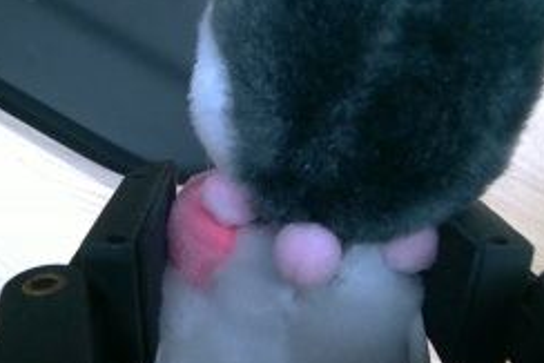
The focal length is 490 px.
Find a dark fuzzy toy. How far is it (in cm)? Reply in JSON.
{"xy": [389, 14], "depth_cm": 6.3}
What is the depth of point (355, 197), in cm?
7.6
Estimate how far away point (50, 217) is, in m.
0.289
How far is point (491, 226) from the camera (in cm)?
8.1
